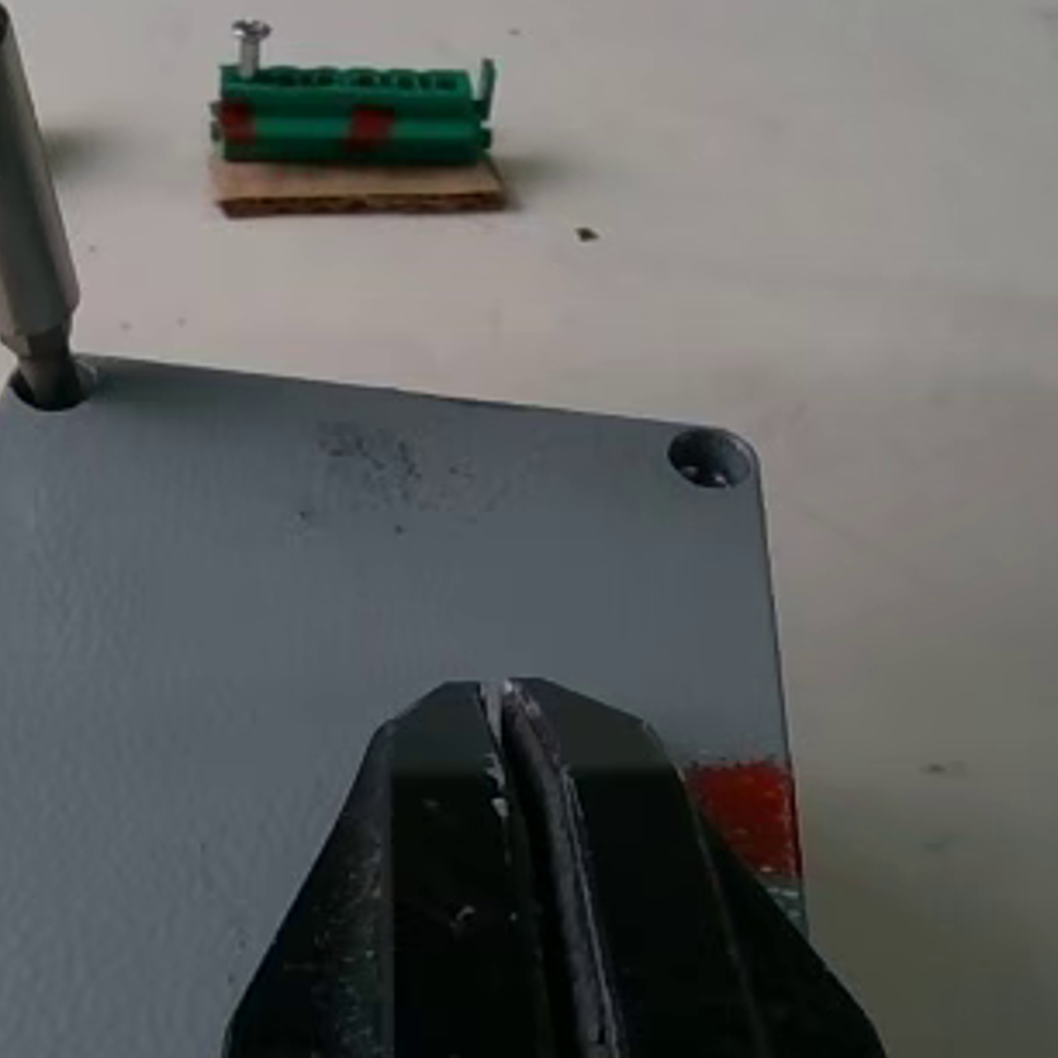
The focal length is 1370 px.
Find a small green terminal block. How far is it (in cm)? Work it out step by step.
Position in the image: (340, 119)
Opposite edges: (220, 92), (489, 102)
Size in the image = √((489 − 220)² + (102 − 92)²) = 269 px
Actual size ≈ 4.6 cm
Depth = focal length × actual size / size in the image = 1370 × 4.6 / 269 = 23.4 cm
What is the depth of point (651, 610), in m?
0.12
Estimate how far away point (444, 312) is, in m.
0.22
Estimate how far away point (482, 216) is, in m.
0.24
